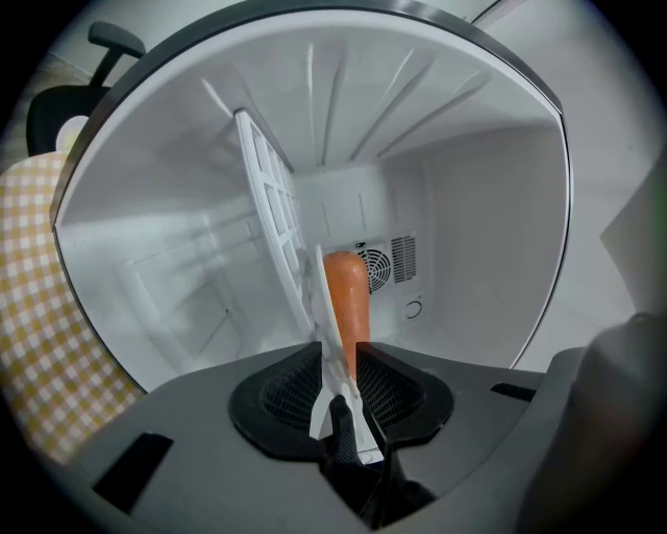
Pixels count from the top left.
true distance point <415, 146> to point <446, 181>:
7.9cm
camera range to point <250, 321>:
27.5cm
point <446, 181> observed depth:
18.8cm
